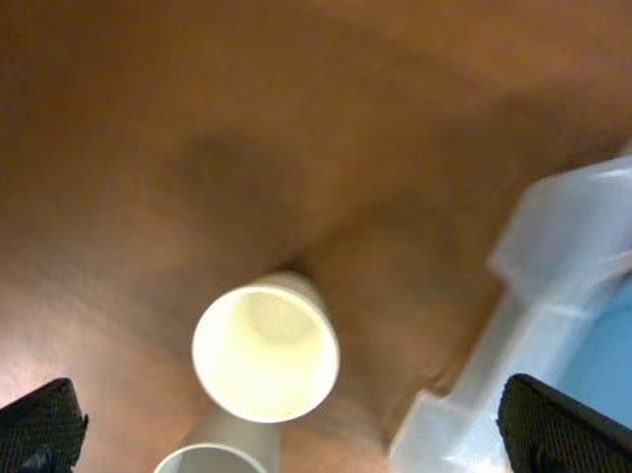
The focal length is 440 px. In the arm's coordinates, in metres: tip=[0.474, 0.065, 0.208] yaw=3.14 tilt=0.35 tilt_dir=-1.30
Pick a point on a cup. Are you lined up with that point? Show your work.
Cup: at (265, 347)
Where the gripper would land: (325, 257)
Error right in the image: about -0.041 m
Error up in the image: about -0.065 m
Image right, in the arm's axes = (cos(yaw), sin(yaw)) = (cos(3.14), sin(3.14)) = (-1.000, 0.002)
Image up, in the arm's axes = (-sin(yaw), cos(yaw)) = (-0.002, -1.000)
Move = error right * image right + error up * image up = -0.041 * (-1.000, 0.002) + (-0.065) * (-0.002, -1.000) = (0.041, 0.065) m
Target = tip + move = (0.474, 0.065) + (0.041, 0.065) = (0.515, 0.130) m
Length of the move = sqrt(0.041^2 + 0.065^2) = 0.077 m
Lined up (within 0.02 m)? 0.077 >= 0.02, so no
